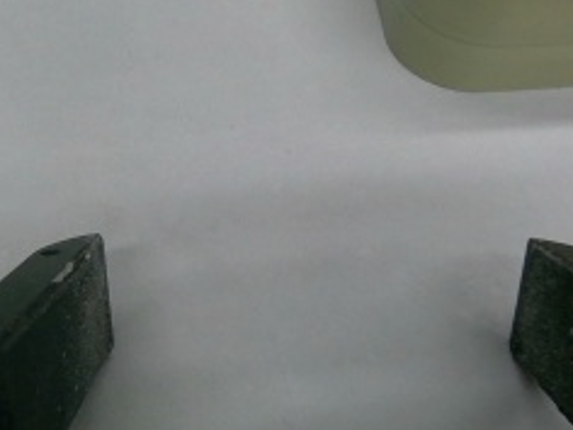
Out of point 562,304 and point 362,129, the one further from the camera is point 362,129.
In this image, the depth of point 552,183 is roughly one hundred twenty-two millimetres.
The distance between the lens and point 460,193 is one hundred nineteen millimetres.
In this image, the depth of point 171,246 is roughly one hundred nine millimetres.
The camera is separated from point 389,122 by one hundred twenty-nine millimetres.
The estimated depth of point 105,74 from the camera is one hundred thirty-three millimetres.
